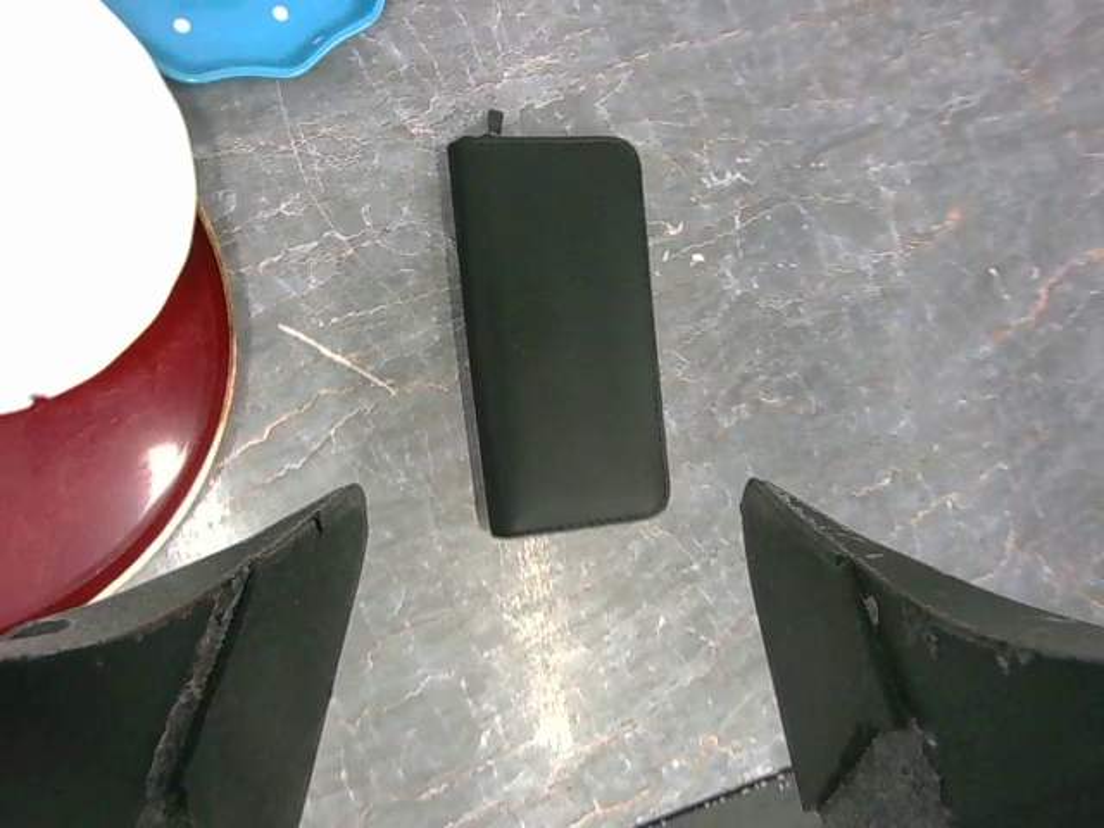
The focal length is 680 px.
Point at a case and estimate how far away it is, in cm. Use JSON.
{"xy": [545, 207], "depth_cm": 37.8}
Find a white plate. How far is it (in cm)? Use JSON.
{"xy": [97, 219], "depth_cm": 30.0}
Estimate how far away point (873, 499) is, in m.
0.486
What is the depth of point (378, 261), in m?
0.370
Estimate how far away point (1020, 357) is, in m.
0.537
